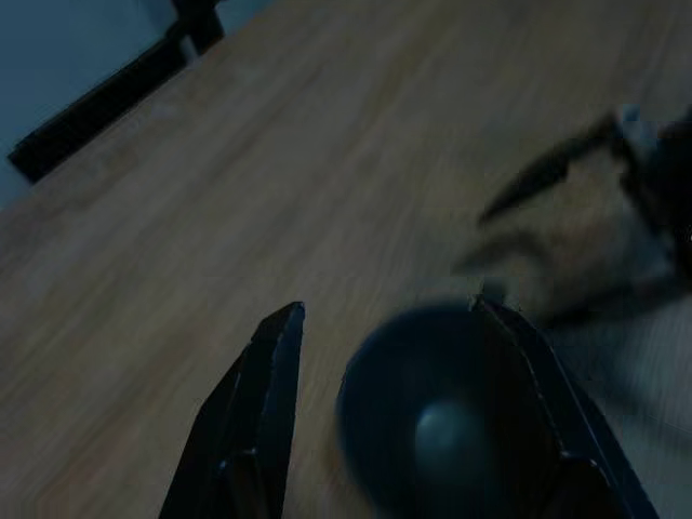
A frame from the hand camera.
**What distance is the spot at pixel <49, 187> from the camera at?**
around 39.4 cm

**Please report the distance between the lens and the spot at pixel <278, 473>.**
around 7.7 cm

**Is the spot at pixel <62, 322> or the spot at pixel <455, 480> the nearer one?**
the spot at pixel <455, 480>

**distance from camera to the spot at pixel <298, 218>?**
around 32.8 cm

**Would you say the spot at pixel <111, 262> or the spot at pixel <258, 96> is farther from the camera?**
the spot at pixel <258, 96>

